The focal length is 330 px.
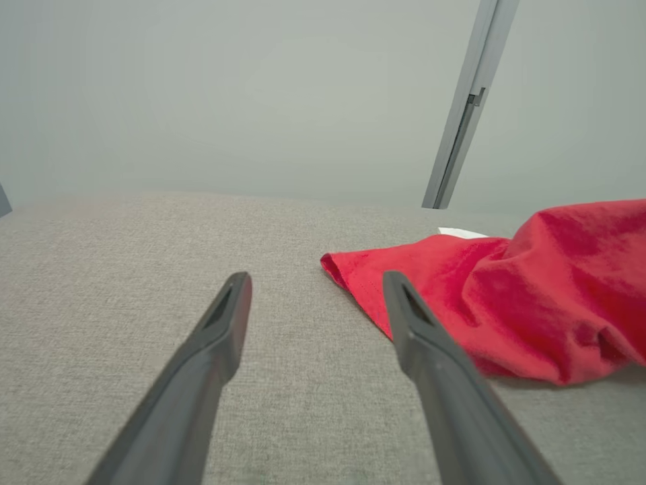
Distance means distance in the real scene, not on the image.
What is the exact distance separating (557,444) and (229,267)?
25.0 centimetres

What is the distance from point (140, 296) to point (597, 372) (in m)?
0.306

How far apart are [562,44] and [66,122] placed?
96.0 centimetres

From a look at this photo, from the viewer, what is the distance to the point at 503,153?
2.308 ft

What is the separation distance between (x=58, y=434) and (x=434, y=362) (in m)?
0.192

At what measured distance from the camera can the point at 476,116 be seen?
2.170 feet

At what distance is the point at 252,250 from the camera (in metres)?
0.308

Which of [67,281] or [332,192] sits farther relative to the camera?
[332,192]

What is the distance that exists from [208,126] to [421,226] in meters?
0.479

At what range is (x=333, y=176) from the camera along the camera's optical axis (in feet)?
2.347

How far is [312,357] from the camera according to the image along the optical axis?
21.2 centimetres

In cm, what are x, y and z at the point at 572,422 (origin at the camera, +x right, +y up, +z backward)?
(14.6, -10.5, -19.2)

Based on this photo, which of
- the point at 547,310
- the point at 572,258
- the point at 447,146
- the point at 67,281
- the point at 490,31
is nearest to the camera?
the point at 547,310

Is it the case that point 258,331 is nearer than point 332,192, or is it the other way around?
point 258,331

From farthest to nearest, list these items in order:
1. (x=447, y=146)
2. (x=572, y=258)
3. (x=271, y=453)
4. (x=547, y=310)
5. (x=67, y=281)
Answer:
(x=447, y=146), (x=67, y=281), (x=572, y=258), (x=547, y=310), (x=271, y=453)

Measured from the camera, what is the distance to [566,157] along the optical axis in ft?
2.312

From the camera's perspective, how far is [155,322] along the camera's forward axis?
226 millimetres

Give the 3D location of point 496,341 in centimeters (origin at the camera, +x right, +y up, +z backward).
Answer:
(10.5, -6.0, -20.3)

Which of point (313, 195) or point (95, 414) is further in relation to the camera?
point (313, 195)

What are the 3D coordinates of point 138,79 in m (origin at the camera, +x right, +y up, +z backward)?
(-0.342, 0.301, -0.603)

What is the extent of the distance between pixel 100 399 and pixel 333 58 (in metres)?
0.606

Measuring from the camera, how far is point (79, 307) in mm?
232

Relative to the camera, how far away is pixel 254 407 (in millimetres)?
183
